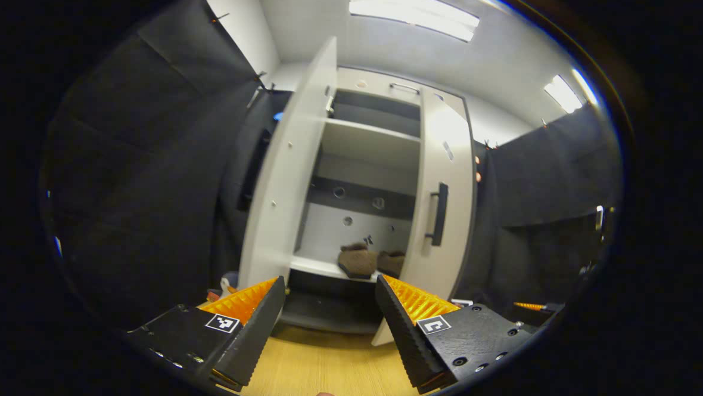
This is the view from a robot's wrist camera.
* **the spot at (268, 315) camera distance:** 3.7 in
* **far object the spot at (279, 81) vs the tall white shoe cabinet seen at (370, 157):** the spot at (279, 81)
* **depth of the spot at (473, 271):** 37.4 in
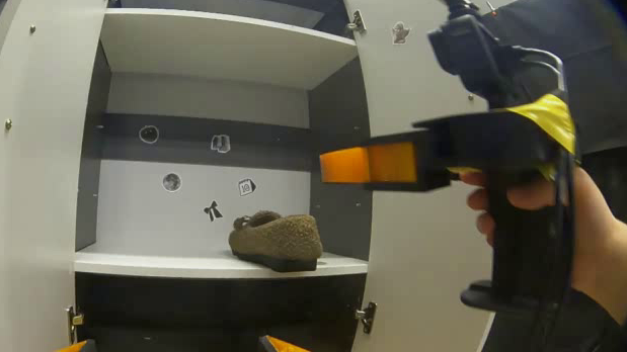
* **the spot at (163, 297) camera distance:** 24.0 in
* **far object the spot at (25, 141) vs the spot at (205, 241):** the spot at (205, 241)
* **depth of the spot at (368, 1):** 22.4 in
